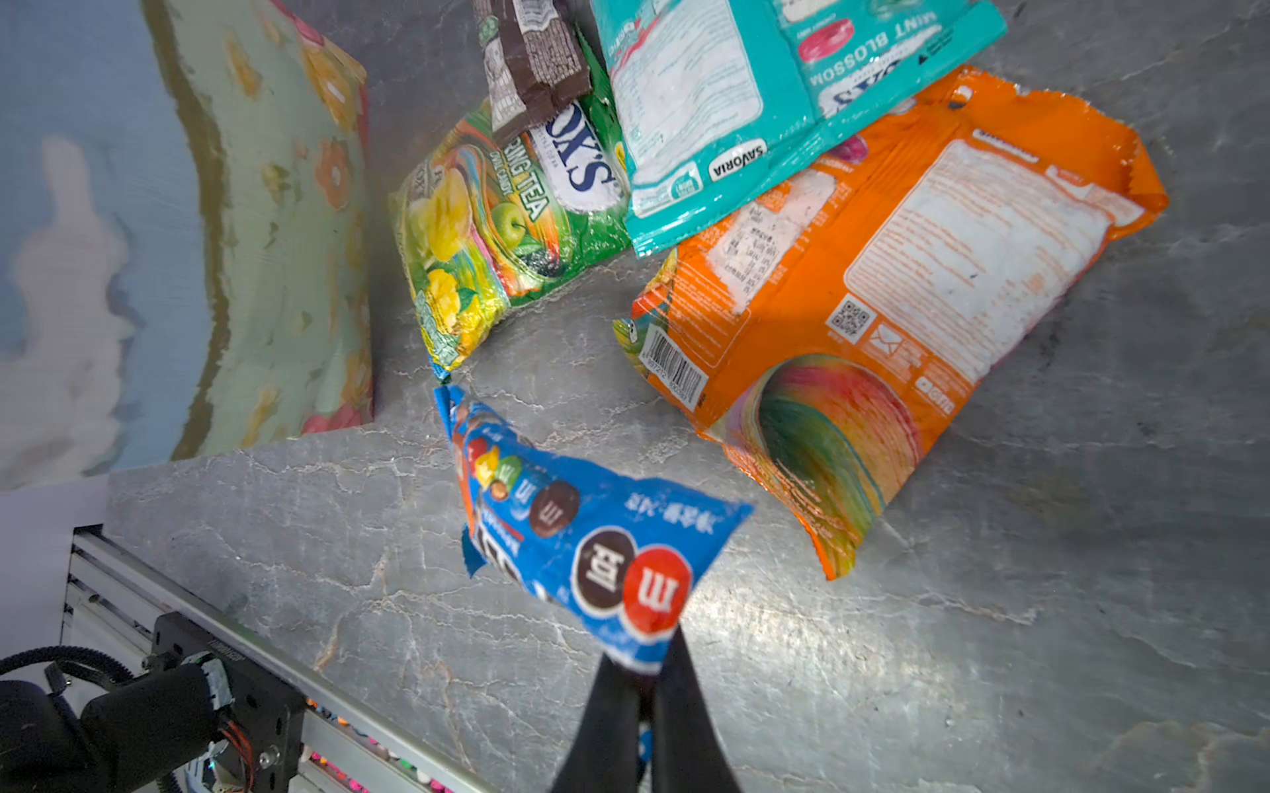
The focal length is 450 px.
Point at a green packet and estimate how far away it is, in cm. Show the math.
Position in the image: (509, 216)
Edges: (408, 280), (602, 142)
Apparent size = sqrt((602 - 408)**2 + (280 - 142)**2) = 238 px
True size ~ 11.9 cm
Depth = focal length * true size / apparent size = 450 * 11.9 / 238 = 22.5 cm
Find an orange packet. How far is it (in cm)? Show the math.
Position in the image: (822, 326)
Edges: (784, 184), (992, 364)
Apparent size = sqrt((992 - 784)**2 + (364 - 184)**2) = 275 px
True size ~ 9.0 cm
Depth = focal length * true size / apparent size = 450 * 9.0 / 275 = 14.7 cm
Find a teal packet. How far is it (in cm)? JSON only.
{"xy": [862, 53], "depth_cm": 15.4}
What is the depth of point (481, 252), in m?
0.212
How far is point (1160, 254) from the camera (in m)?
0.144
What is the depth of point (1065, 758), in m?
0.147
